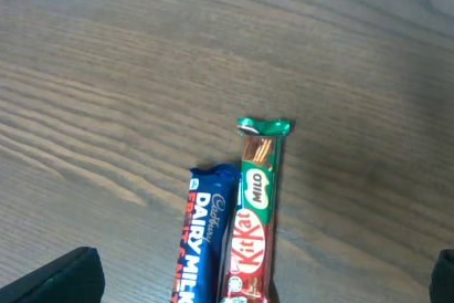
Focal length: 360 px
Operator: Does the blue-wrapped chocolate bar @ [214, 180] sit on the left-hand side of the gripper in this picture? True or false?
Robot: true
Operator: Would moving the gripper 9.3 centimeters in its pointing direction leave it still before the blue-wrapped chocolate bar @ [214, 180]? True or false?
Robot: true
